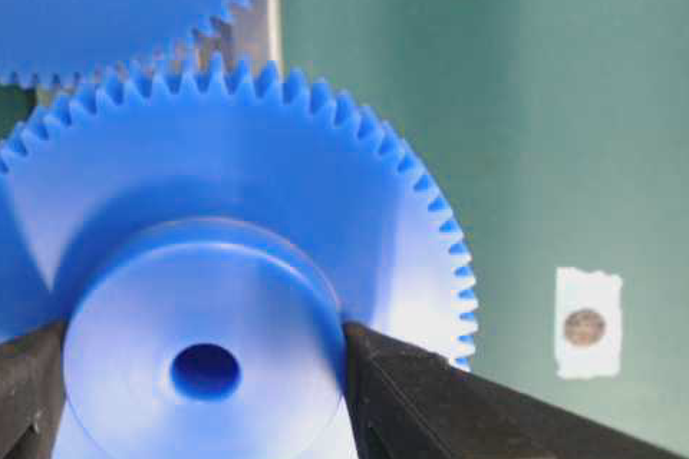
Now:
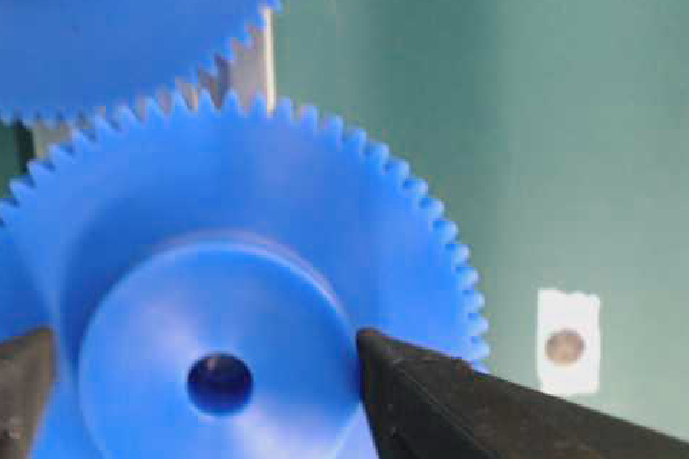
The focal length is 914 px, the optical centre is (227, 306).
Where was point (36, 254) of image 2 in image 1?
moved
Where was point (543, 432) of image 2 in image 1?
on the gripper
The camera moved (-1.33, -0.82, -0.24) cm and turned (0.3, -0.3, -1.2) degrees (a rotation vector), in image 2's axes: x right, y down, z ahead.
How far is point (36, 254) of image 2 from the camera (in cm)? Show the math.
Same point in image 1: it moved, so can't triangulate
Depth by eye: about 15.9 cm
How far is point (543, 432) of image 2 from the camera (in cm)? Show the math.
Same point in image 1: it moves with the camera, so can't triangulate
Depth by eye: about 10.5 cm
